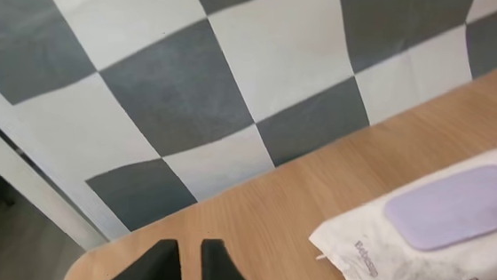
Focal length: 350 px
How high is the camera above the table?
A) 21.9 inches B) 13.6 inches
B)
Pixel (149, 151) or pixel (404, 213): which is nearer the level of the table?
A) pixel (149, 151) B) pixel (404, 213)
B)
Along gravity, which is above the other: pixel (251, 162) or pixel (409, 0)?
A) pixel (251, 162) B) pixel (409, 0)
B)
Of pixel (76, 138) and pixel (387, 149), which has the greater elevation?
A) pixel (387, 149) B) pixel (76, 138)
B)
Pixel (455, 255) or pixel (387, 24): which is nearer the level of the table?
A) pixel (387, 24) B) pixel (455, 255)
B)
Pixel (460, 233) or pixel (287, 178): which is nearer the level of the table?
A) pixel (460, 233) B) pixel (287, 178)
B)
